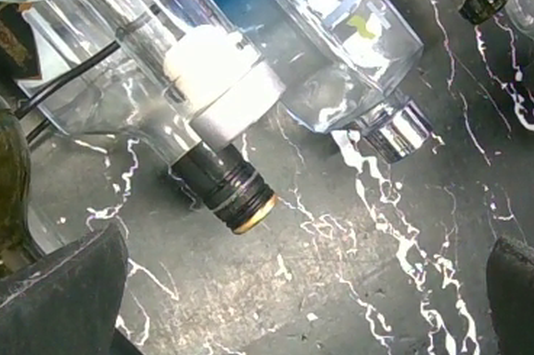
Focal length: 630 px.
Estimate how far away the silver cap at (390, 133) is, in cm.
33.0
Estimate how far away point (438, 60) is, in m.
0.415
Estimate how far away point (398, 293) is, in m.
0.396
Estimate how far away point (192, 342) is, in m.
0.349
